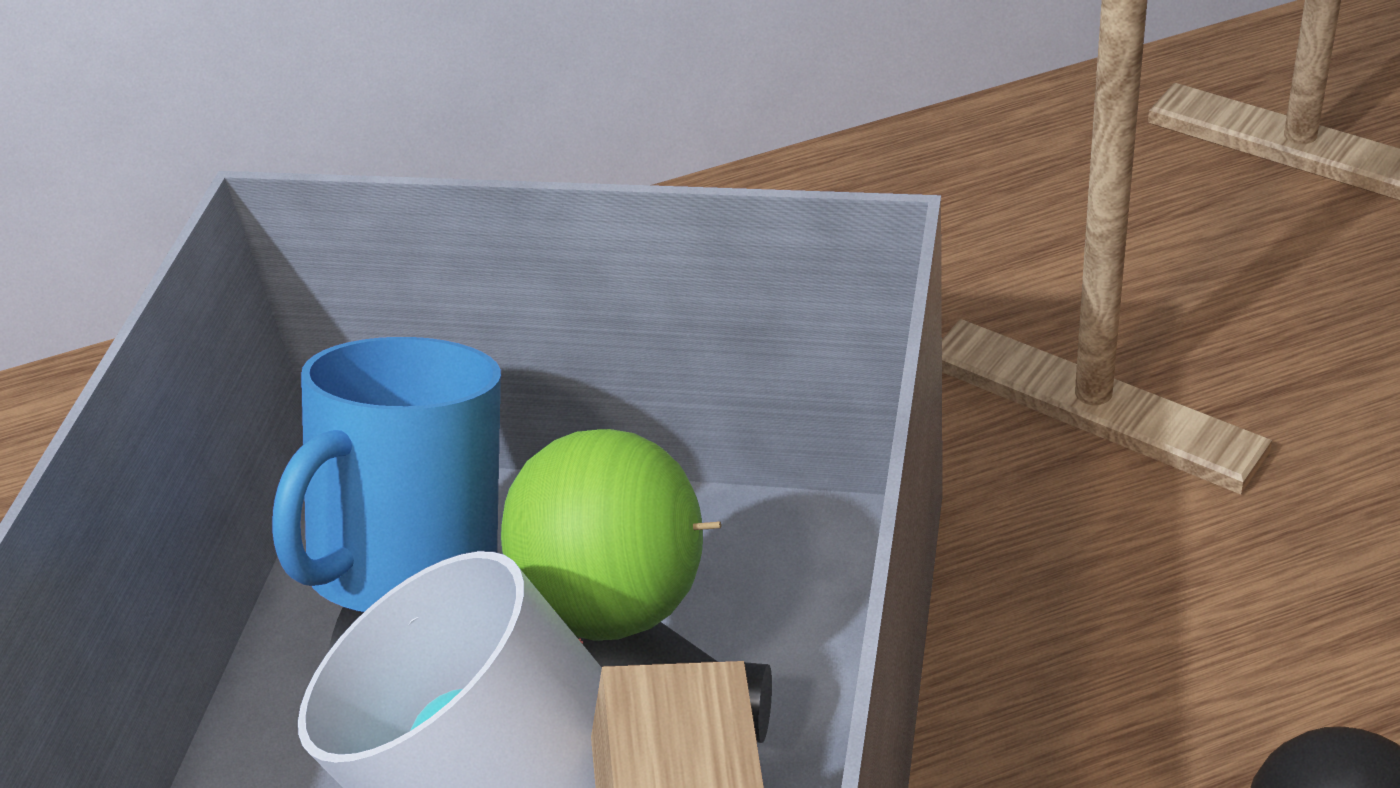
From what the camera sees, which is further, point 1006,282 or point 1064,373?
point 1006,282

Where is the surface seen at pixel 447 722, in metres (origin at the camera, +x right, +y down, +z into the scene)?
(-0.077, 0.100, 0.533)

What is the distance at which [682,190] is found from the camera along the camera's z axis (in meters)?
0.689

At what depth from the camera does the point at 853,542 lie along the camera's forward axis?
76.9cm

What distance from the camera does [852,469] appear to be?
2.559 ft

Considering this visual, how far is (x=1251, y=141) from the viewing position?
36.83 inches

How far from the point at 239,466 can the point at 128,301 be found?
20.5 cm

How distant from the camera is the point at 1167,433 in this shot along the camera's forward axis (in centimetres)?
78.5

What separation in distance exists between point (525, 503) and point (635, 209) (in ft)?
0.452

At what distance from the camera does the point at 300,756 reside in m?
0.716

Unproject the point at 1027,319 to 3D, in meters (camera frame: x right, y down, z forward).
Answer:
(0.162, -0.037, 0.867)

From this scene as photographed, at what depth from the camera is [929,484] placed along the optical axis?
0.700 metres

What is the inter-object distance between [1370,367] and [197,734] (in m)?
0.553

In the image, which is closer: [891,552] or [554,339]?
[891,552]

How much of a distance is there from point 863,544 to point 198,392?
0.950 feet

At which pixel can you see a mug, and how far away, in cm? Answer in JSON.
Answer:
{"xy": [390, 466], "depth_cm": 65.3}

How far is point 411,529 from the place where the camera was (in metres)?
0.664

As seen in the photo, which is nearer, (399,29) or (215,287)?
(215,287)
